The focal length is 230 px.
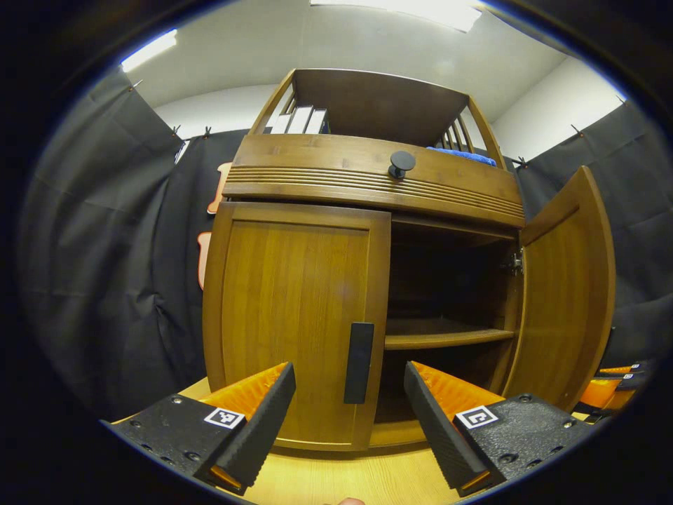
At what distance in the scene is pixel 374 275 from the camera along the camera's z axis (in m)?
0.31

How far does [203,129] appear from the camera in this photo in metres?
0.99

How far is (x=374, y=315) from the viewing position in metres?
0.30

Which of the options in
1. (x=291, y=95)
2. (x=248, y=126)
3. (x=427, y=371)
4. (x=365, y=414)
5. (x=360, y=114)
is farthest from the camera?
(x=248, y=126)

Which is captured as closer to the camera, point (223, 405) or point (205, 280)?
point (223, 405)

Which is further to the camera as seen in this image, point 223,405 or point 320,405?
point 320,405

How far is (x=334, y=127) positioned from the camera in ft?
2.38

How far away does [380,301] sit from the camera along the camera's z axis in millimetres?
303

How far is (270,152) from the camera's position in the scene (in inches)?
13.09

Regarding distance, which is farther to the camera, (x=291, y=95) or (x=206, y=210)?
(x=206, y=210)

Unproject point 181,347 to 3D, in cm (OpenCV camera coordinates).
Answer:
(-73.6, 49.5, 78.0)

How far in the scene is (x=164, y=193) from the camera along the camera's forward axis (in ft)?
2.67

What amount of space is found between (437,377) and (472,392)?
29 millimetres

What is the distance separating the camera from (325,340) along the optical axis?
29.0 cm

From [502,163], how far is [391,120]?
45.1 centimetres

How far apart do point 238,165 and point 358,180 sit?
8.00 inches

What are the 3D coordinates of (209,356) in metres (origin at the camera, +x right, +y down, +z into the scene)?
(-0.202, 0.183, 0.277)

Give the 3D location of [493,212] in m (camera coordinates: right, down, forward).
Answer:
(0.270, -0.080, 0.315)

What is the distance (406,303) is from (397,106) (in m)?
0.73

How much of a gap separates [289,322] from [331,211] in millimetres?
188

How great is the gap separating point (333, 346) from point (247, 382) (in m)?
0.20

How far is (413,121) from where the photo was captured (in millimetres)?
630

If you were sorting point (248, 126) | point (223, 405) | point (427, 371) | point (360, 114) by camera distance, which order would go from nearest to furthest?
1. point (223, 405)
2. point (427, 371)
3. point (360, 114)
4. point (248, 126)
